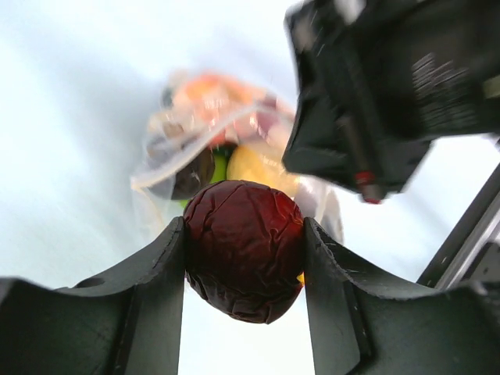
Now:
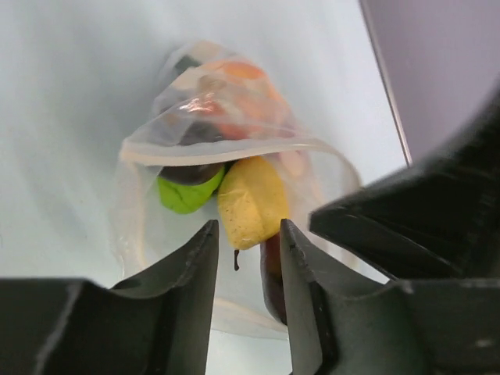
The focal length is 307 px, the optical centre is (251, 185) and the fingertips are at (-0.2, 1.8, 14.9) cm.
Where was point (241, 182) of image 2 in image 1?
[243, 166]
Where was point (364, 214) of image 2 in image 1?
[302, 145]
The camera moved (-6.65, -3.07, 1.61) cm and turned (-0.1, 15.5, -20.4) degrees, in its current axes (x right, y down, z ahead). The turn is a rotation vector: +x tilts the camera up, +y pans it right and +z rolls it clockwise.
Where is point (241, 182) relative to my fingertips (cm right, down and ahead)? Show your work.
Match in image 1: (243, 166)
Lens distortion: small
With the camera's turn undone = (243, 166) rotated by (0.1, -15.5, 20.4) degrees = (167, 148)
Parallax in x = 167 - 241 = -74 px
Pixels from centre = 167 - 251 = -84 px
Depth = (focal length * move right - pixels from centre * move ahead) / parallax = (307 * (-6.65) - (-84) * 1.61) / (-74) = (-2041.55 - (-135.24)) / (-74) = -1906.31 / (-74) = 25.8 cm
Right of the camera = (x - centre x) * depth / focal length = (241 - 251) * 25.8 / 307 = -0.8 cm
Down from the camera = (y - centre y) * depth / focal length = (182 - 185) * 25.8 / 307 = -0.3 cm
From the fingertips = (right, down, depth) - fingertips = (-0.8, -0.3, 25.8) - (-0.2, 1.8, 14.9) = (-0.6, -2.1, 10.9) cm
Between the fingers? no
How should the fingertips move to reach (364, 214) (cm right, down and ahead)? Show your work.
Match in image 1: (302, 145)
Lens distortion: small
With the camera's turn undone = (302, 145) rotated by (0.1, -15.5, 20.4) degrees = (231, 150)
Parallax in x = 231 - 364 = -133 px
Pixels from centre = 231 - 251 = -20 px
Depth = (focal length * move right - pixels from centre * move ahead) / parallax = (307 * (-6.65) - (-20) * 1.61) / (-133) = (-2041.55 - (-32.2)) / (-133) = -2009.35 / (-133) = 15.1 cm
Right of the camera = (x - centre x) * depth / focal length = (364 - 251) * 15.1 / 307 = 5.6 cm
Down from the camera = (y - centre y) * depth / focal length = (214 - 185) * 15.1 / 307 = 1.4 cm
From the fingertips = (right, down, depth) - fingertips = (5.6, 1.4, 15.1) - (-0.2, 1.8, 14.9) = (5.8, -0.4, 0.2) cm
Between the fingers? no
